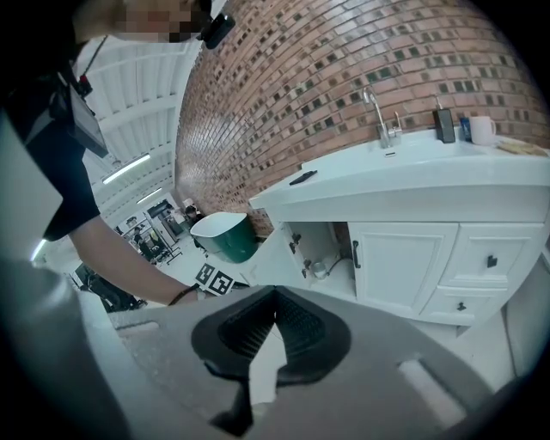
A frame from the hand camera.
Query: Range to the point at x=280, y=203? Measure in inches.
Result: 17.0 inches
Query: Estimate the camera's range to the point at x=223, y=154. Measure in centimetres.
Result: 134.6 centimetres
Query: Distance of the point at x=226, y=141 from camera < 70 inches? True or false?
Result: true
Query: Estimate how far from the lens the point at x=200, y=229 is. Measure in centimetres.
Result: 194.1 centimetres
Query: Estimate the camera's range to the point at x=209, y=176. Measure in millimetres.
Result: 1928 millimetres
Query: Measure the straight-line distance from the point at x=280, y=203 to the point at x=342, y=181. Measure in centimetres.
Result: 21.8 centimetres
